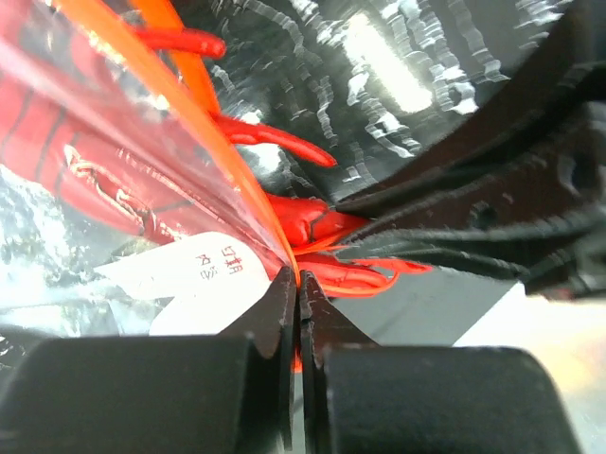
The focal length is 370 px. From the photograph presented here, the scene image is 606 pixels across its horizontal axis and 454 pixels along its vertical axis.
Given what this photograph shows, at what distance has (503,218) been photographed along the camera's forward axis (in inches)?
4.01

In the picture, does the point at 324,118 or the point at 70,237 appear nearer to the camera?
the point at 70,237

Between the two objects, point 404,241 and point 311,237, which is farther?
point 311,237

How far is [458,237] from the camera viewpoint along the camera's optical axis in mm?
119

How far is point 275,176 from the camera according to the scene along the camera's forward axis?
0.905 feet

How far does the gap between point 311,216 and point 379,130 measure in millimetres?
146

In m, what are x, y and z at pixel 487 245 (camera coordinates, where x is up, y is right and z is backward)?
(-0.005, 0.066, -0.132)

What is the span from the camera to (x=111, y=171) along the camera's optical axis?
0.144 meters

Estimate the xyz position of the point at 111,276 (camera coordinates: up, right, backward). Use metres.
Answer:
(-0.020, -0.085, -0.161)

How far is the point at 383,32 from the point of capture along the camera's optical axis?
0.270 m

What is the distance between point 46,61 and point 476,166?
15.1cm

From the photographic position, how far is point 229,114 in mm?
259

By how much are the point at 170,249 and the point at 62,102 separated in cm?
6.7

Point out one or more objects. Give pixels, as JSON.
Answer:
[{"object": "clear zip-top bag", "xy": [143, 227]}]

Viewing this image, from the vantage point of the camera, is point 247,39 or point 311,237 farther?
point 247,39

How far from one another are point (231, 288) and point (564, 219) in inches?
4.63

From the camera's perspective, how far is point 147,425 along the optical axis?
0.030 m

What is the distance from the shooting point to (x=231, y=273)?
0.153 meters
